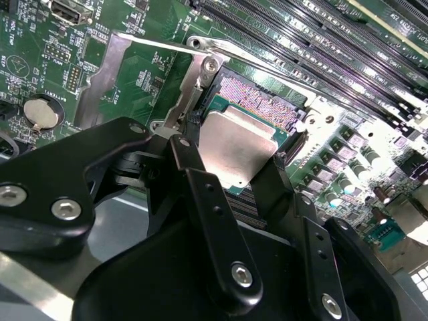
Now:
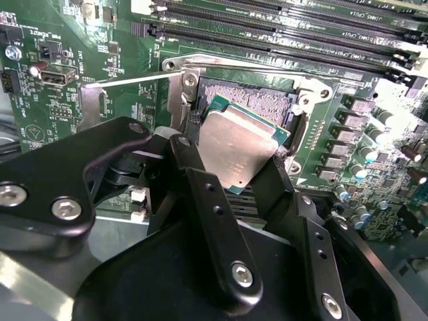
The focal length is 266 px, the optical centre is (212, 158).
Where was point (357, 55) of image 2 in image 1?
[369, 93]
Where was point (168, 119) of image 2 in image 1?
[175, 97]
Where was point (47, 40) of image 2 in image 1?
out of view
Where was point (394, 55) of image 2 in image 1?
[399, 104]
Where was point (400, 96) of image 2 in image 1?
[390, 142]
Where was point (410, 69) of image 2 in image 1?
[408, 120]
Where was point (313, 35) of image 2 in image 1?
[339, 61]
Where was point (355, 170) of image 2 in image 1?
[330, 198]
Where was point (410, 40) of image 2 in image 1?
[418, 95]
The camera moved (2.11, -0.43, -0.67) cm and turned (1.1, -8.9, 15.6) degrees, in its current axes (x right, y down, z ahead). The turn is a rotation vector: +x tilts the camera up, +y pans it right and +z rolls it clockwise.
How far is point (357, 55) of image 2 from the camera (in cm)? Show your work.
Match in image 1: (369, 93)
Lens distortion: small
Corrected for the turn = (369, 93) rotated by (-1.1, 8.9, -15.6) degrees = (403, 42)
Shift in x = 403 - 357 = 46 px
Pixels from centre = 403 - 212 = 191 px
Depth = (focal length * move right - pixels from centre * move ahead) / shift = (266 * 2.11 - 191 * (-0.67)) / 46 = (561.26 - (-127.97)) / 46 = 689.23 / 46 = 15.0 cm
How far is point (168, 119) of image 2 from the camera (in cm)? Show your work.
Match in image 1: (175, 97)
Lens distortion: small
Corrected for the turn = (175, 97) rotated by (-1.1, 8.9, -15.6) degrees = (202, 110)
Shift in x = 202 - 168 = 34 px
Pixels from centre = 202 - 212 = -10 px
Depth = (focal length * move right - pixels from centre * move ahead) / shift = (266 * 2.11 - (-10) * (-0.67)) / 34 = (561.26 - 6.7) / 34 = 554.56 / 34 = 16.3 cm
